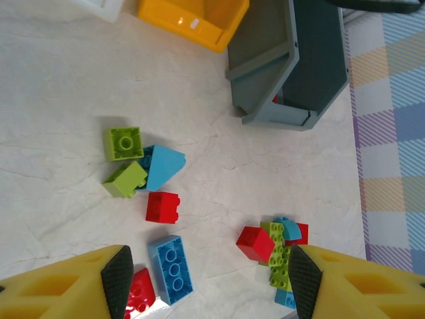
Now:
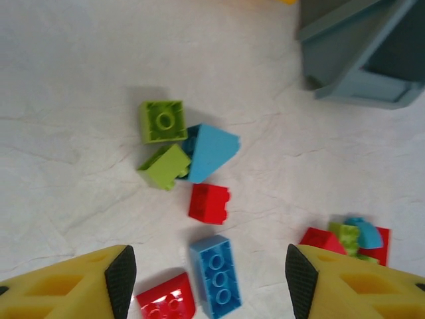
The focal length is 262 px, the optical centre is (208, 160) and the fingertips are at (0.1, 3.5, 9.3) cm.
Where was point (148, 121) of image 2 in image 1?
[112, 143]
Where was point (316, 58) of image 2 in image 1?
[241, 93]
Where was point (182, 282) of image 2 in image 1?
[143, 276]
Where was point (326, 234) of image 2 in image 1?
[258, 231]
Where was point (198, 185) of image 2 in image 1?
[154, 193]
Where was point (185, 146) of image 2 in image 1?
[142, 162]
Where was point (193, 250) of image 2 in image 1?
[151, 248]
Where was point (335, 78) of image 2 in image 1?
[255, 108]
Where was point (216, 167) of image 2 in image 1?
[168, 179]
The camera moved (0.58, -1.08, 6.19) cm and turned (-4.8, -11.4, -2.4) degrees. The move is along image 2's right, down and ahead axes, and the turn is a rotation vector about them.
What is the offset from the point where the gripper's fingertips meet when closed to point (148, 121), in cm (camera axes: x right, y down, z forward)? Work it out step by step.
Same point in image 1: (112, 143)
Lens distortion: small
Without the rotation = (112, 143) rotated by (4.8, 11.4, 2.4) degrees = (168, 119)
Disparity in x = 168 - 148 = 20 px
Pixels from centre = 168 - 208 = -40 px
Depth = (focal length * move right - pixels from centre * move ahead) / disparity = (262 * 0.58 - (-40) * 6.19) / 20 = (151.96 - (-247.6)) / 20 = 399.56 / 20 = 20.0 cm
Right of the camera = (x - centre x) * depth / focal length = (148 - 208) * 20.0 / 262 = -4.6 cm
Down from the camera = (y - centre y) * depth / focal length = (121 - 160) * 20.0 / 262 = -3.0 cm
Offset = (right, down, depth) - fingertips = (-4.6, -3.0, 20.0) - (0.1, 3.5, 9.3) = (-4.7, -6.5, 10.7) cm
Between the fingers? no
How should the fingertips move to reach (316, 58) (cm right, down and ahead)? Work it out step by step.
Same point in image 1: (241, 93)
Lens distortion: small
Without the rotation = (241, 93) rotated by (4.8, 11.4, 2.4) degrees = (301, 68)
Disparity in x = 301 - 316 = -15 px
Pixels from centre = 301 - 208 = 93 px
Depth = (focal length * move right - pixels from centre * move ahead) / disparity = (262 * 0.58 - 93 * 6.19) / (-15) = (151.96 - 575.67) / (-15) = -423.71 / (-15) = 28.2 cm
Right of the camera ~ 11.8 cm
Down from the camera ~ -11.1 cm
Offset = (right, down, depth) - fingertips = (11.8, -11.1, 28.2) - (0.1, 3.5, 9.3) = (11.7, -14.6, 18.9) cm
Between the fingers? no
